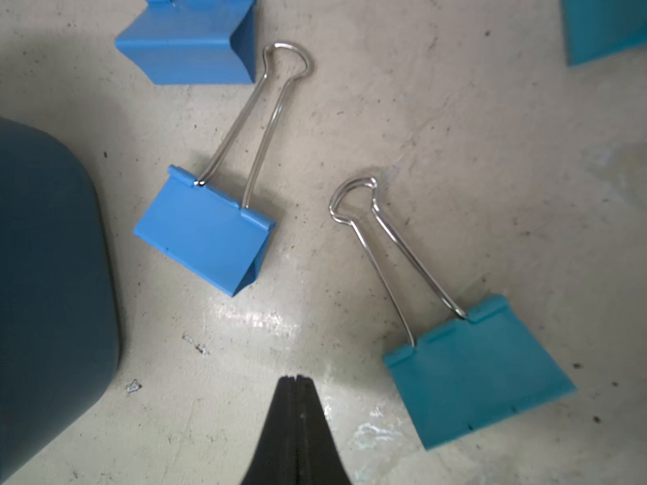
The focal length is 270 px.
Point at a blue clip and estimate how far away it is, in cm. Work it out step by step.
Location: (209, 231)
Edge pixels: (187, 267), (308, 54)
Apparent size = √((308 - 187)² + (267 - 54)²) = 245 px
Physical size ≈ 9.7 cm
Distance from the camera = focal length · physical size / apparent size = 270 · 9.7 / 245 = 10.7 cm
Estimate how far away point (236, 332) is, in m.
0.14
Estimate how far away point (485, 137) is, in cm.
10.4
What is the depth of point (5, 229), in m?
0.10
